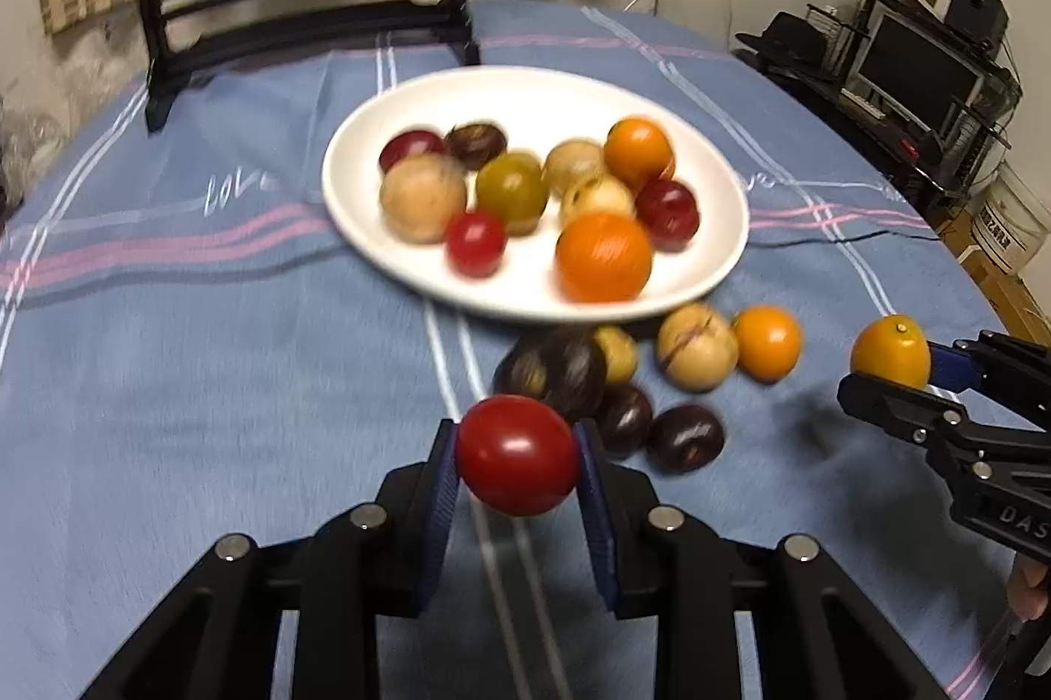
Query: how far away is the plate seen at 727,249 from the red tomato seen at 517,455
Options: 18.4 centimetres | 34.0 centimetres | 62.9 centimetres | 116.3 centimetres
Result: 18.4 centimetres
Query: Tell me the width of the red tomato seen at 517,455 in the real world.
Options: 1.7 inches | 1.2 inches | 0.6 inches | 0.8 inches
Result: 1.2 inches
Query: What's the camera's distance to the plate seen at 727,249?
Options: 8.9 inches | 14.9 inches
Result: 8.9 inches
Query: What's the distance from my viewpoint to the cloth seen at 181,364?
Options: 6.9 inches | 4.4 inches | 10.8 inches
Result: 6.9 inches
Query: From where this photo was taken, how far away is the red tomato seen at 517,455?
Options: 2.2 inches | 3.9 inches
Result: 3.9 inches
